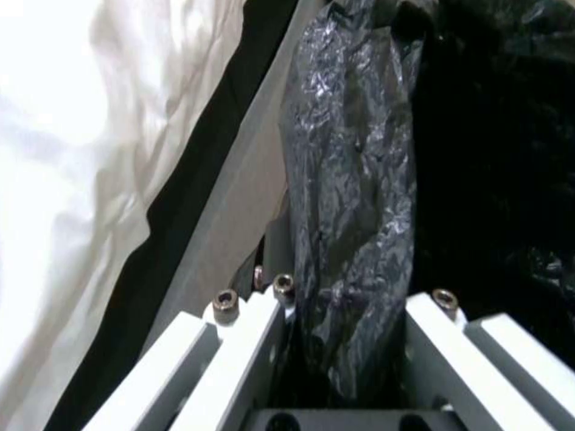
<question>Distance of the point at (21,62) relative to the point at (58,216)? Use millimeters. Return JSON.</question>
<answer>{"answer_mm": 80}</answer>
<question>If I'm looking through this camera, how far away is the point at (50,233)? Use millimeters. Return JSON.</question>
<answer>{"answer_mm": 215}</answer>
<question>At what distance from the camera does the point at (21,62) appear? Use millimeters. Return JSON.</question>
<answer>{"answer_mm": 190}</answer>
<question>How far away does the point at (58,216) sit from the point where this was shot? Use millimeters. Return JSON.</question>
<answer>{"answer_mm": 218}</answer>
